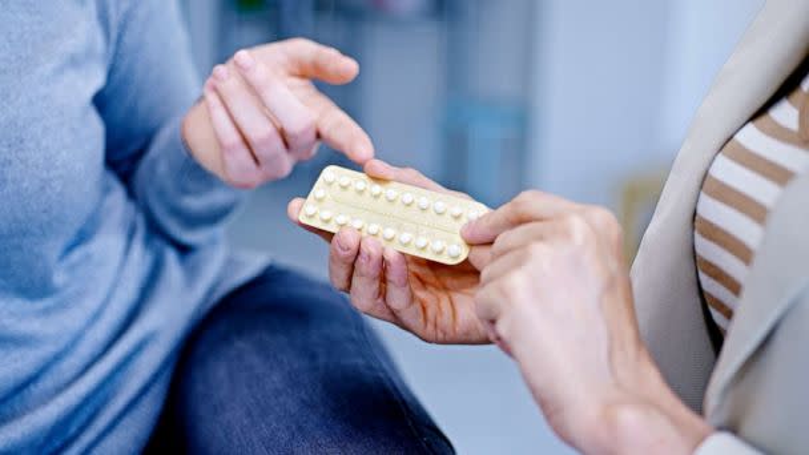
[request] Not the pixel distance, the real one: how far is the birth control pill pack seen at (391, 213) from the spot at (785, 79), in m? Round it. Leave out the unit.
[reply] 0.25
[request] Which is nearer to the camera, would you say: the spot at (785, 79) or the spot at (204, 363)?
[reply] spot at (785, 79)
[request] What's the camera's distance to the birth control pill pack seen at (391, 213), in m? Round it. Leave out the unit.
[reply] 0.86
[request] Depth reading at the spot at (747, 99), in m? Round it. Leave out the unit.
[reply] 0.83
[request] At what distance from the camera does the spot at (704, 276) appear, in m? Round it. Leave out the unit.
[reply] 0.83
